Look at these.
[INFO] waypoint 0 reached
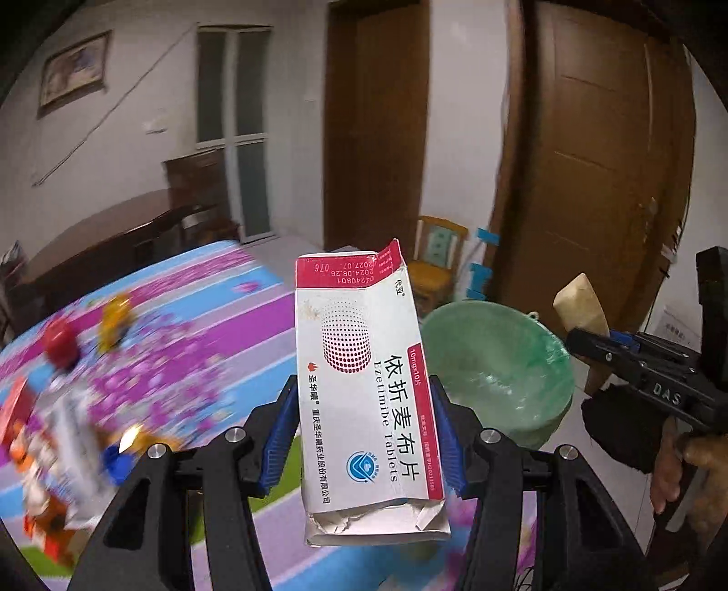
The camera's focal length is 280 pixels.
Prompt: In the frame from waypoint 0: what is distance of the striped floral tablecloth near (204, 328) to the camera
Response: 36.1 centimeters

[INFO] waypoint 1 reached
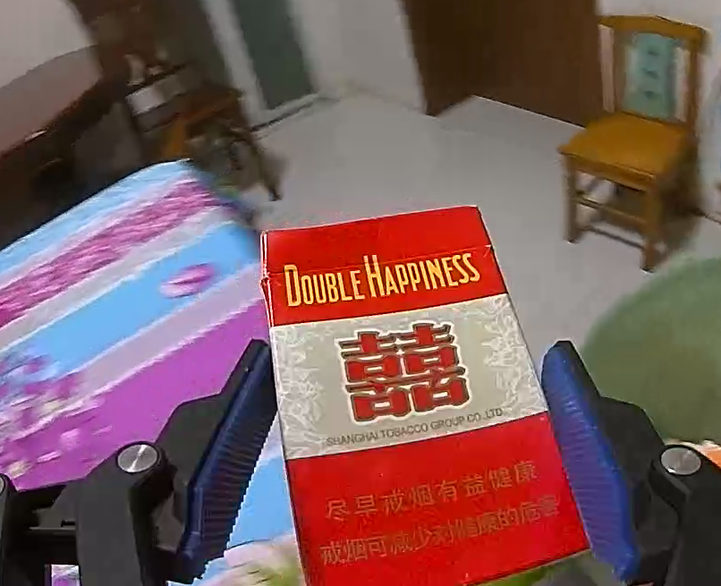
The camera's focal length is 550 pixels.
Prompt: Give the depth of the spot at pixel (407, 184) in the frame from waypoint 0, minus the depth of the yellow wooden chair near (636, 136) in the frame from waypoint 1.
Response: 51.0 centimeters

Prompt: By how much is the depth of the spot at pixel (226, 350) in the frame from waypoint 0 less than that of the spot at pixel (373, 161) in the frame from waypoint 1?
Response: 155.7 centimeters

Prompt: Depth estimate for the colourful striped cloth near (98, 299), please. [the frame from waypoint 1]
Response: 43.9 centimeters

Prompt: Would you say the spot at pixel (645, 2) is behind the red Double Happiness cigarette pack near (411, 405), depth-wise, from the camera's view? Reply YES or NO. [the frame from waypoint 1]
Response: YES

